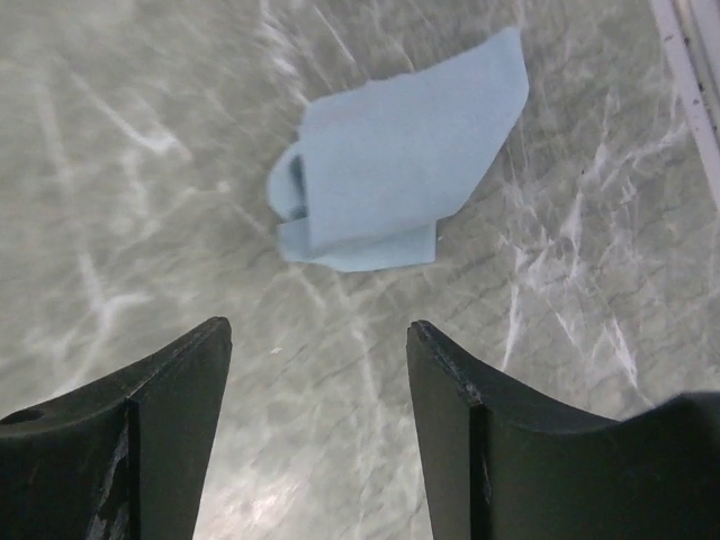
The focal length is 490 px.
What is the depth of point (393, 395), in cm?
20.9
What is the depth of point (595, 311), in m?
0.208
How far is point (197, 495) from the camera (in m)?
0.118
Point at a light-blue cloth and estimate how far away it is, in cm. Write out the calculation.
Pixel: (383, 168)
Edge pixels: (280, 216), (510, 129)
Span in pixels = √((510 - 280)² + (216 - 129)²) = 246 px
Real span ≈ 9.3 cm
Depth = focal length × real span / span in pixels = 490 × 9.3 / 246 = 18.5 cm
